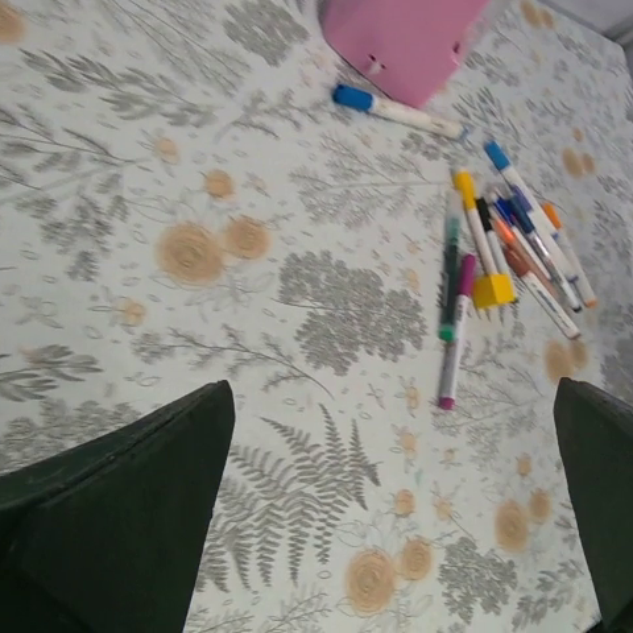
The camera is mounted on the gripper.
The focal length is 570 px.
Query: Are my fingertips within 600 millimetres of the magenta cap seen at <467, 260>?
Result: yes
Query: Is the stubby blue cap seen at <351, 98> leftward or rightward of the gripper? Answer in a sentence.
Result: Relative to my fingers, the stubby blue cap seen at <351, 98> is on my left.
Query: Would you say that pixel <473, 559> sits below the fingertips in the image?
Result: Yes.
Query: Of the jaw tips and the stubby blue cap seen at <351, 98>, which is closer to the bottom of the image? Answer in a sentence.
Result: The jaw tips are nearer the bottom of the image than the stubby blue cap seen at <351, 98>.
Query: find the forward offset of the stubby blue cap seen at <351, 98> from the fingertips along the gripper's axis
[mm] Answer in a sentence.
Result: To be level with the stubby blue cap seen at <351, 98>, the gripper must still advance 344 millimetres.
